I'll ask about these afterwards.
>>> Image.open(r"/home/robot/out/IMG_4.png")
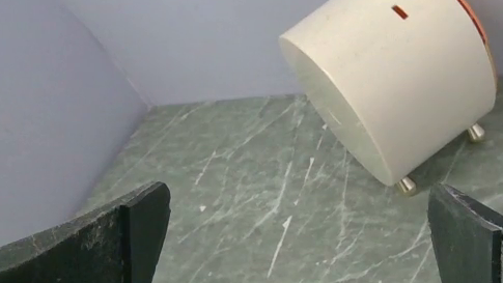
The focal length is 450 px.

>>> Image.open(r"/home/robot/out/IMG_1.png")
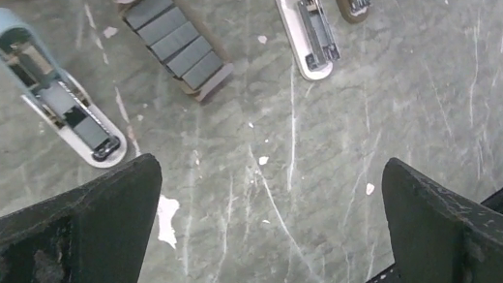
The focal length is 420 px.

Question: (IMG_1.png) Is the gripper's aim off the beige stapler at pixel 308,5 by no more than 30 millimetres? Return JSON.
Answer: {"result": false}

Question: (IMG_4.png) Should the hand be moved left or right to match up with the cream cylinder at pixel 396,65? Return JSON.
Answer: {"result": "right"}

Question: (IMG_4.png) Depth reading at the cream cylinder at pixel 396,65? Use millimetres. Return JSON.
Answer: {"result_mm": 483}

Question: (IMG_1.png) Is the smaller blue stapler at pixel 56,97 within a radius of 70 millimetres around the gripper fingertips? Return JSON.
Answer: {"result": false}

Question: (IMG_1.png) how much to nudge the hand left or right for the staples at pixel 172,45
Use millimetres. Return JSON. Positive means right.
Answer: {"right_mm": -74}

